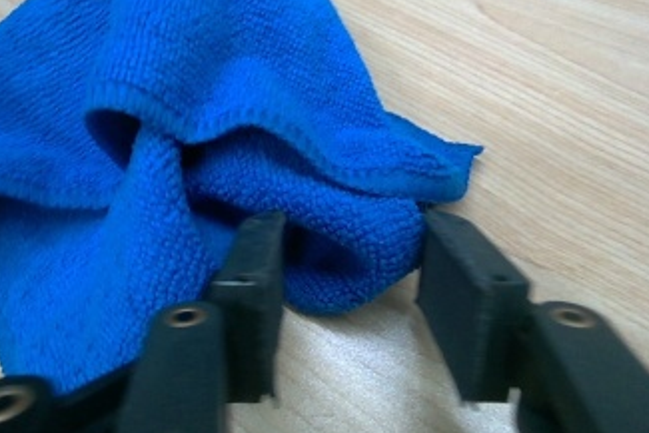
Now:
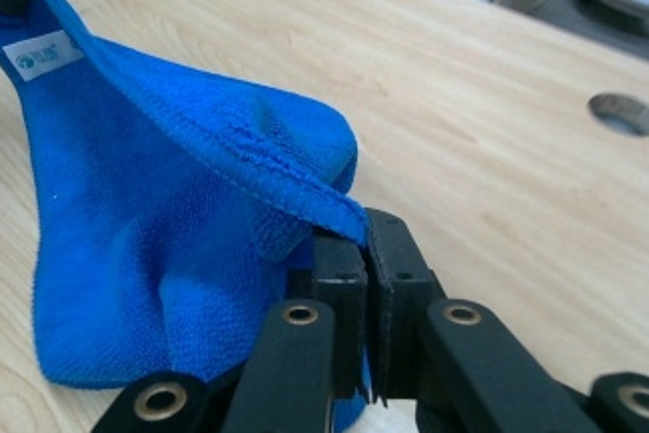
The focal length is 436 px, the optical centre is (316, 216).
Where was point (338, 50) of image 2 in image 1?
out of view
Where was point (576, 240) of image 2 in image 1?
out of view
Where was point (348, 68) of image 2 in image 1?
out of view
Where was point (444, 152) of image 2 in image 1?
[614, 11]
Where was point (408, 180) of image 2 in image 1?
[568, 58]
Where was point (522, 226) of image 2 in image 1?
out of view
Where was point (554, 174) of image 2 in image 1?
out of view
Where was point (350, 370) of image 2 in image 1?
on the gripper
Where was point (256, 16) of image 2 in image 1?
out of view
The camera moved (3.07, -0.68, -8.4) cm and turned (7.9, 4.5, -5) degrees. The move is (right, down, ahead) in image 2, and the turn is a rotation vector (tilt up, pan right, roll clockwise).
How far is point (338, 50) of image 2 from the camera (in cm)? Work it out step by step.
Match in image 1: out of view, so can't triangulate
Depth by eye ≈ 35.0 cm
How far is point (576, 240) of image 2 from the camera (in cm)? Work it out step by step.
Match in image 1: out of view, so can't triangulate
Depth by eye ≈ 23.5 cm
